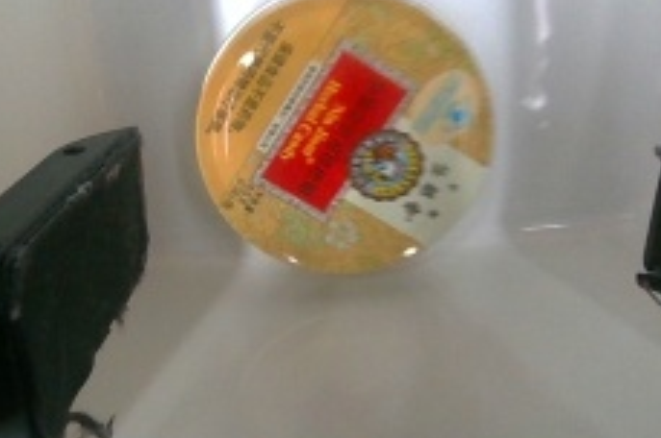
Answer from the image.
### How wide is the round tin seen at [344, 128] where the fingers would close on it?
around 0.066 metres

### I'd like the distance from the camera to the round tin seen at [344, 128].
around 0.142 metres

